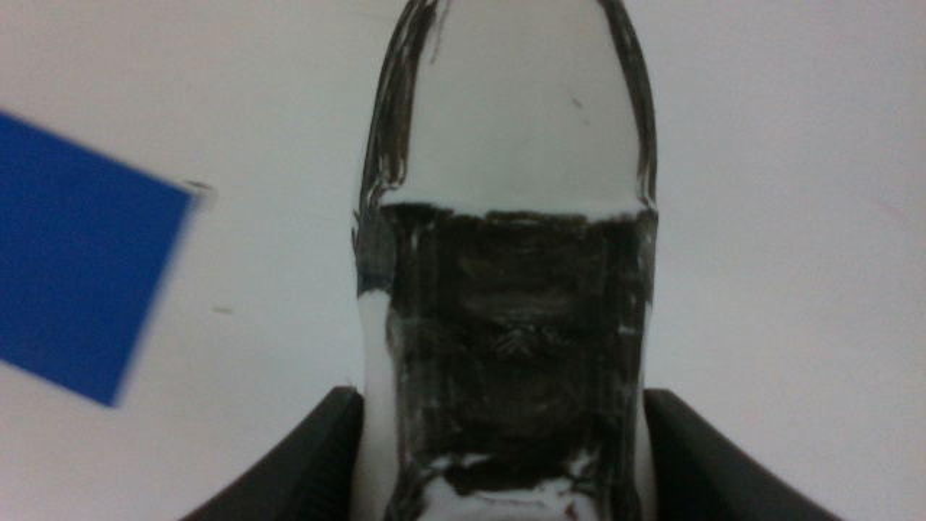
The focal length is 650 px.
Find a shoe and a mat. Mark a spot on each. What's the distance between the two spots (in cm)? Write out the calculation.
Shoe: at (505, 290), depth ≈ 9.7 cm
Mat: at (73, 275), depth ≈ 28.1 cm
Difference across the image ≈ 17.3 cm
Depth difference = 28.1 − 9.7 = 18.4 cm
Total distance = √(difference across the image² + depth difference²) = √(17.3² + 18.4²) = 25.3 cm
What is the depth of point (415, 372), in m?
0.096
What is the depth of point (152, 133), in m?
0.288
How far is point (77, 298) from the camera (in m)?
0.282
